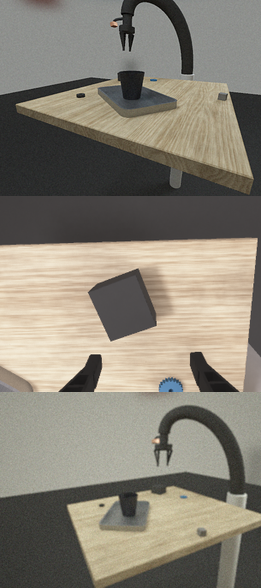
Q: Check: the point at (121, 345) nearer than 0.2 m to camera? Reply YES or NO.
A: NO
Q: What depth would a depth sensor at the camera report for the point at (170, 360)? Round it.
A: 0.33 m
Q: Can you estimate how far the box at (123, 305) is from the point at (170, 360)? Round it.
A: 0.13 m
Q: Between the point at (109, 201) and the box at (123, 305), which is at greater depth?
A: The point at (109, 201)
Q: Is it the point at (259, 341) or the point at (109, 301) that's farther from the camera?
A: The point at (259, 341)
